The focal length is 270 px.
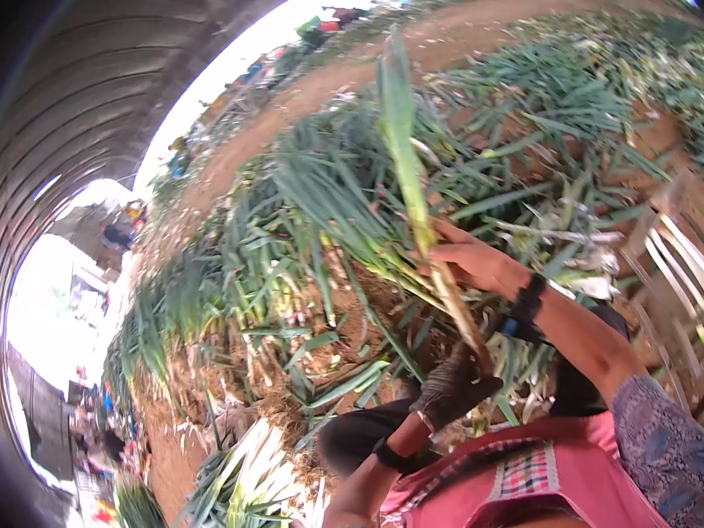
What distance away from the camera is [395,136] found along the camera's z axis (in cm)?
42.1

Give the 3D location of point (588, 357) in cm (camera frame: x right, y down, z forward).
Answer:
(28.1, 11.2, 21.6)

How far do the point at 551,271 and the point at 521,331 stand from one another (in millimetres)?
425

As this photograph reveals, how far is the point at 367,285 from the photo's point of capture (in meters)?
0.998

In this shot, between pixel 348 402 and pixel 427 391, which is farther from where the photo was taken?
pixel 348 402

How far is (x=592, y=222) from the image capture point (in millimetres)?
582

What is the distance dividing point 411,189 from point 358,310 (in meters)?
0.645

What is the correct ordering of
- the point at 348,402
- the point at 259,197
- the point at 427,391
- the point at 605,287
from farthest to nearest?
the point at 259,197, the point at 348,402, the point at 605,287, the point at 427,391

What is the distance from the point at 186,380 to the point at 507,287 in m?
1.634

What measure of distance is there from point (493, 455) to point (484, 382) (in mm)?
146

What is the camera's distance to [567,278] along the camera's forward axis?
22.02 inches

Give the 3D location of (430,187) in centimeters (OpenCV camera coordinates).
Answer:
(27.4, -27.5, 90.9)

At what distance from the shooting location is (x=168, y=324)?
1.455 m

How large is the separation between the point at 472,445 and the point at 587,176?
962 millimetres

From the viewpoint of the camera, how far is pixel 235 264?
1226mm

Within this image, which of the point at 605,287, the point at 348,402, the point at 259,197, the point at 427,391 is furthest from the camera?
the point at 259,197

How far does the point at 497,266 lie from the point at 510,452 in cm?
29.5

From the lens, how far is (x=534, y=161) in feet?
2.765

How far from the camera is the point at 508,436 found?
32.6 cm

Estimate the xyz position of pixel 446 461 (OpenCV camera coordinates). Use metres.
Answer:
(0.145, 0.322, 0.335)

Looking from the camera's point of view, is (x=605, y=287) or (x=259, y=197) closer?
(x=605, y=287)

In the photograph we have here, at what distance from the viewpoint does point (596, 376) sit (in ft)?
0.658
